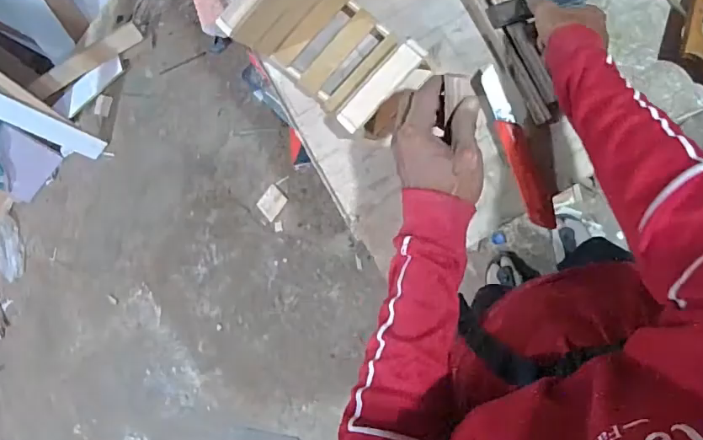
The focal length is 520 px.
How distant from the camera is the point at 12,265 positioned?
1.918m

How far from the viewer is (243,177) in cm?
155.1

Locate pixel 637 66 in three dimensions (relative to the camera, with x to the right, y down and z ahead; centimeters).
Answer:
(32.3, -18.3, 51.3)

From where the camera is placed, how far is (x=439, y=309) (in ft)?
1.352

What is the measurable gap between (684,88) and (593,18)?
0.163 meters

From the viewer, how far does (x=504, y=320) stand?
0.503 metres

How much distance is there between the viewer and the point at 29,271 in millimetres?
1925

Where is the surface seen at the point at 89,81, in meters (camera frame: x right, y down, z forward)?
(-0.977, -0.507, 1.687)

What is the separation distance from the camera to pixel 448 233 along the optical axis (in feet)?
1.350

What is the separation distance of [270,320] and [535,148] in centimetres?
113.4

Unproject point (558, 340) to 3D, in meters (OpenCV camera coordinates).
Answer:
(0.171, 0.101, 0.400)

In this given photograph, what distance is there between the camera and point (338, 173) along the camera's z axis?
64.1cm

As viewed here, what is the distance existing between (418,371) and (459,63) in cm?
35.9

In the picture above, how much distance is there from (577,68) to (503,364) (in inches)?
10.53

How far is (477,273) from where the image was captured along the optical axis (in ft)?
4.185

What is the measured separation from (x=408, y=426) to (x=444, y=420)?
2.8 centimetres

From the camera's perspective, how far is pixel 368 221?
0.642 metres
